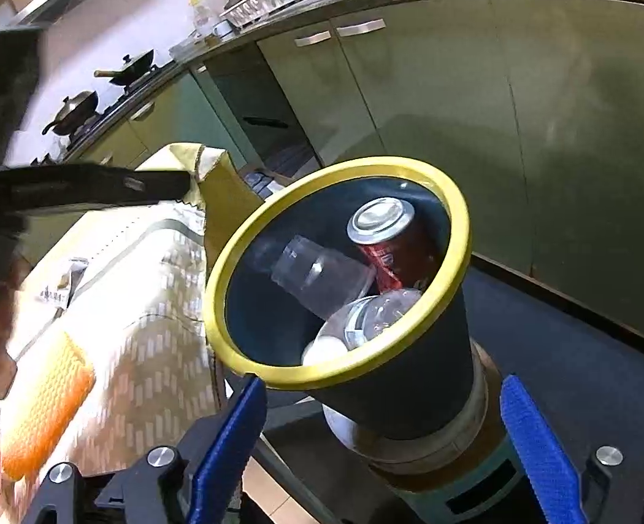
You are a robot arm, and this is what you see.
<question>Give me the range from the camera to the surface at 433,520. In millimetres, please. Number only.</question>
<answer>581</answer>
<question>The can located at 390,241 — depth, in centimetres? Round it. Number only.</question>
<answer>33</answer>
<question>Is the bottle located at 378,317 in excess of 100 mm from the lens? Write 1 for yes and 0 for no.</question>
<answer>1</answer>
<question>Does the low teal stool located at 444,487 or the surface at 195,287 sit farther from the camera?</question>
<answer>low teal stool located at 444,487</answer>
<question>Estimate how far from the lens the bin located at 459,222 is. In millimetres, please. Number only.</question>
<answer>260</answer>
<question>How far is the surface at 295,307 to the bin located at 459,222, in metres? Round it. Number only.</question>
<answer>0.21</answer>
